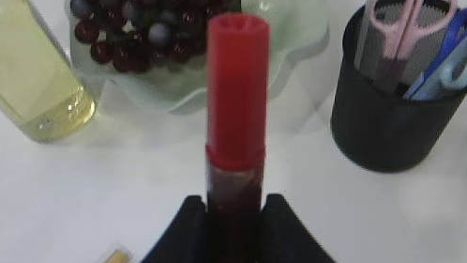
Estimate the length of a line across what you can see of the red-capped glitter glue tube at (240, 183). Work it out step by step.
Actual span ≈ 1.2 cm
Opposite edges: (208, 183), (261, 184)
Span in pixels = √((261 − 208)² + (184 − 183)²) = 53 px
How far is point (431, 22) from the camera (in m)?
0.298
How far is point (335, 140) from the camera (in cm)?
36.1
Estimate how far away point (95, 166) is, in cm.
37.7
